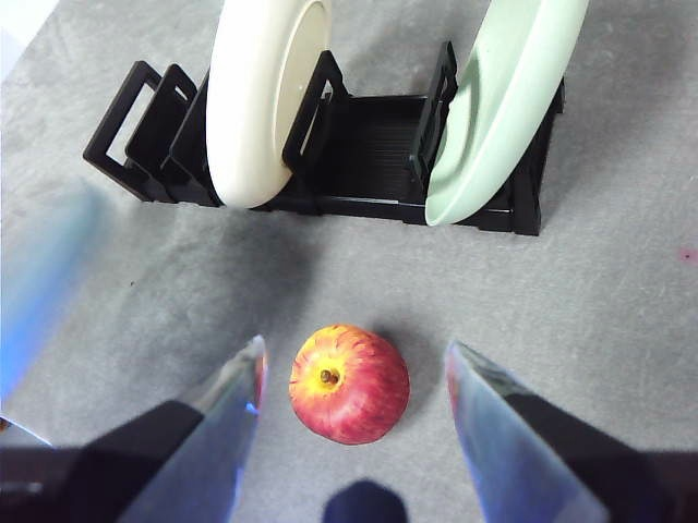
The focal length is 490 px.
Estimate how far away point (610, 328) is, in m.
0.30
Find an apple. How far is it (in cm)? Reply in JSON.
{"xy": [350, 380], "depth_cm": 27.6}
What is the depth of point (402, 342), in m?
0.34
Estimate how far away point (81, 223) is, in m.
0.54
